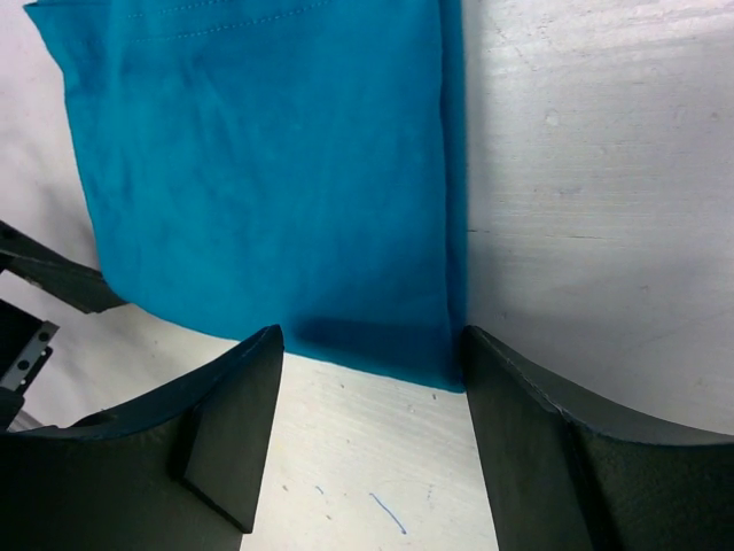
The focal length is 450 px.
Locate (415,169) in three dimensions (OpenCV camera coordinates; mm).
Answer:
(12, -33, 133)

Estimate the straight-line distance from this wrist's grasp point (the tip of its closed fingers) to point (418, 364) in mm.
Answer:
20

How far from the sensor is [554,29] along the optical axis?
108 millimetres

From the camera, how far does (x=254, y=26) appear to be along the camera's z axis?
0.477 feet

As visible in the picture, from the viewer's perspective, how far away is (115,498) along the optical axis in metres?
0.057

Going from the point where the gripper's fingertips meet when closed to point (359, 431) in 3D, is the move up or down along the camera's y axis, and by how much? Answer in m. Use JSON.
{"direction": "down", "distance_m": 0.049}

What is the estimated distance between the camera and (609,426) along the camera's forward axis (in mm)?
68

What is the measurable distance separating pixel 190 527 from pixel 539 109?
0.121 m

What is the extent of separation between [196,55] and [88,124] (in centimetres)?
8.6

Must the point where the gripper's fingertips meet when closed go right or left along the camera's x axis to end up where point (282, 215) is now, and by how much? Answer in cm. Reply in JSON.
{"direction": "left", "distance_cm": 3.3}

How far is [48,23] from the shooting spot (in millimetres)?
199

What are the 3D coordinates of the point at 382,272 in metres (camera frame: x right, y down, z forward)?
(0.002, -0.003, 0.149)

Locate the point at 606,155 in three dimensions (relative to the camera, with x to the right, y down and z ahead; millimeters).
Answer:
(57, -32, 111)

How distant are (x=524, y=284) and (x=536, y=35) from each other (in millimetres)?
66

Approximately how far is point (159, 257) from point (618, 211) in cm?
19.2

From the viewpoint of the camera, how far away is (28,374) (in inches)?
10.73

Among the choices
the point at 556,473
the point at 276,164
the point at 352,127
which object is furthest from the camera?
the point at 276,164

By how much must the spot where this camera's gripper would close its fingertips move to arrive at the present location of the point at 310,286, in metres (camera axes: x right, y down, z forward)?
(-0.023, -0.017, 0.019)

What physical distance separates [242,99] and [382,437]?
14.5cm

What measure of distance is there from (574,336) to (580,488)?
0.073 metres

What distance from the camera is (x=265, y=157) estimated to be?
0.161 m

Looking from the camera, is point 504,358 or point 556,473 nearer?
point 556,473

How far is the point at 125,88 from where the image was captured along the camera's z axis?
0.616 ft

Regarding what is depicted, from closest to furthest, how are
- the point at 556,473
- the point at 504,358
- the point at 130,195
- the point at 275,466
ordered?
1. the point at 556,473
2. the point at 504,358
3. the point at 130,195
4. the point at 275,466

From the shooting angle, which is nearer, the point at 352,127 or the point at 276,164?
the point at 352,127

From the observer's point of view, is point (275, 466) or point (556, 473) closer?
point (556, 473)

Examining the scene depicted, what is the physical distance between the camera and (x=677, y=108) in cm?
10.0
